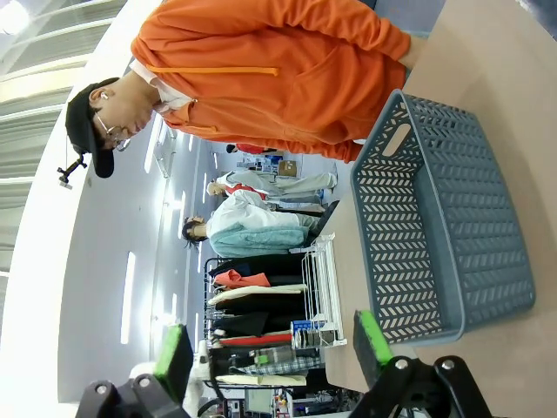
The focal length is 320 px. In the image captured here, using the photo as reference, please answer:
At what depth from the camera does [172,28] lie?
561mm

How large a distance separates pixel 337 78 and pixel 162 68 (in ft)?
1.250

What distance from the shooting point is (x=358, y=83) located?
25.13 inches

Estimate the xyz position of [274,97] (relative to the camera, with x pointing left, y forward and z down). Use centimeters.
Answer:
(-0.1, 65.4, -26.3)

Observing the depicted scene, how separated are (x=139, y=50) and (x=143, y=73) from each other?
59 millimetres

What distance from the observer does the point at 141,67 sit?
641 millimetres

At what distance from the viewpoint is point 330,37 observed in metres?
0.600

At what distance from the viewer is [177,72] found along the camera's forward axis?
61.8cm

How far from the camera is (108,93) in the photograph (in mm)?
655

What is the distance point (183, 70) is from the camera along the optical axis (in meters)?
0.608

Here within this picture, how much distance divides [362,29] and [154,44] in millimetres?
438

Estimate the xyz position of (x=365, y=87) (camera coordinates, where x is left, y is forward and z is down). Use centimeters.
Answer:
(-20.1, 64.0, -28.9)

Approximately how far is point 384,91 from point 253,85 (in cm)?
30.0

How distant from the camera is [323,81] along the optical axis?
0.629 metres

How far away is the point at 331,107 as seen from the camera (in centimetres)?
66.3

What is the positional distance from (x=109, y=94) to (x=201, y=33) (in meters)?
0.275

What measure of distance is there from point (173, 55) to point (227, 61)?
120mm

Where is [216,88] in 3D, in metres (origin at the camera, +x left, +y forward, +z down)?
(0.126, 0.646, -0.284)
